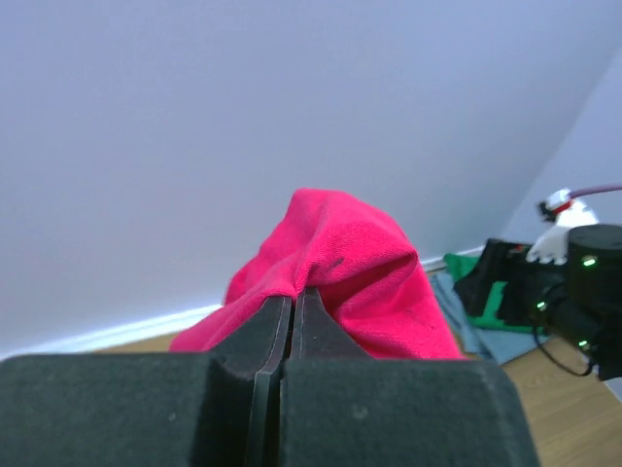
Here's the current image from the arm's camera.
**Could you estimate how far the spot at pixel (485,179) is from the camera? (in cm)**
About 79.6 cm.

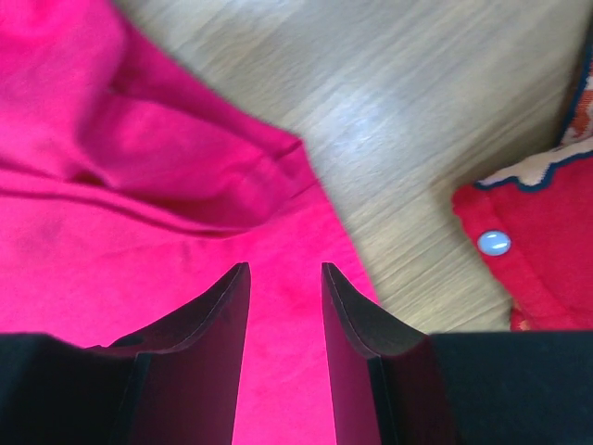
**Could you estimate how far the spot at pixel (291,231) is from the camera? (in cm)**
About 20.4 cm.

